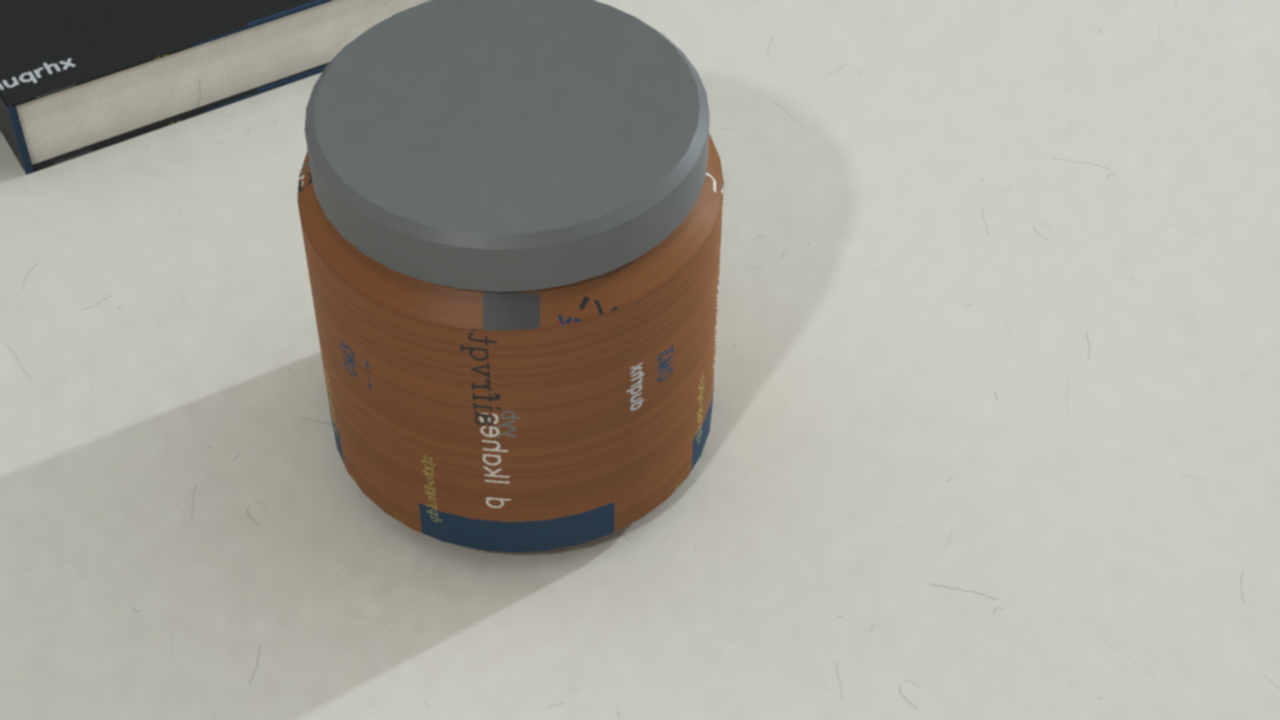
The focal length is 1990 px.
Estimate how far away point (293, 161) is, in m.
0.530
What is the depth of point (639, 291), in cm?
38.9
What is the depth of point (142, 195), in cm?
52.0
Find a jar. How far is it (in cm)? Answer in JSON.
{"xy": [514, 267], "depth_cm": 37.5}
